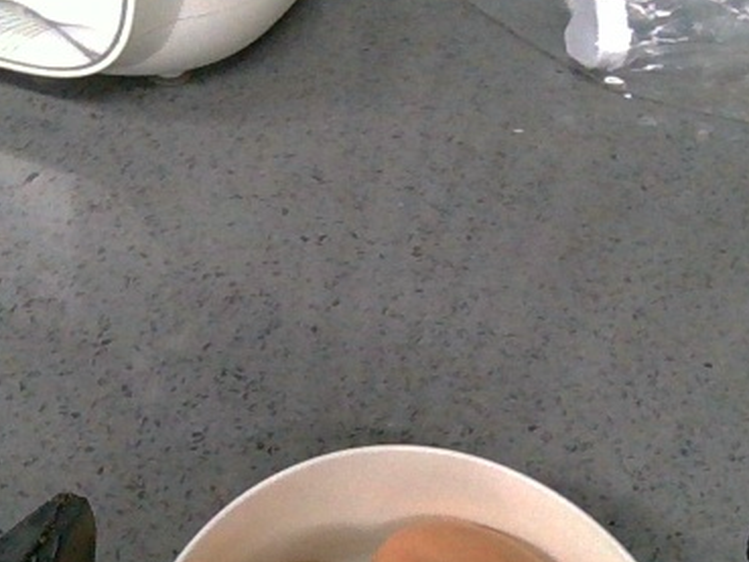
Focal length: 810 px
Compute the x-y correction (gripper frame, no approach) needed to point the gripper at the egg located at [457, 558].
1.8 cm to the right, 6.3 cm down
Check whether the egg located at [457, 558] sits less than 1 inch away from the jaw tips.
nope
